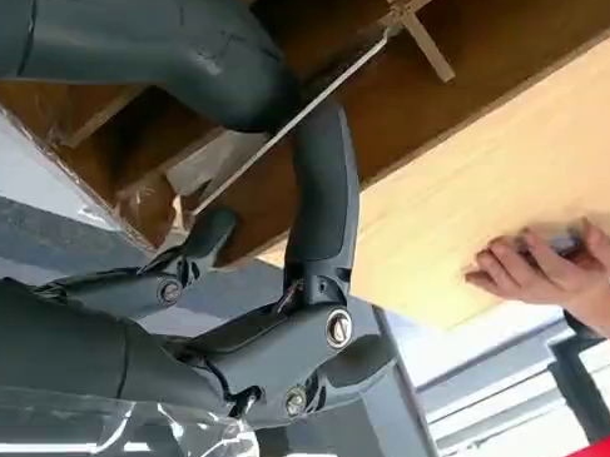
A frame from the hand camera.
In terms of distance to the camera, between point (366, 256) and point (546, 312) the larger belongs to point (546, 312).
Point (531, 339) lies at a distance from point (546, 312) of about 0.33m.
The photo places point (531, 339) at a depth of 3.18m.
From where the picture was taken, point (13, 213) is about 1.36m away.
In camera coordinates, point (188, 309) has a depth of 1.92m.
Between point (591, 397) and point (600, 128), the object deeper in the scene is point (591, 397).
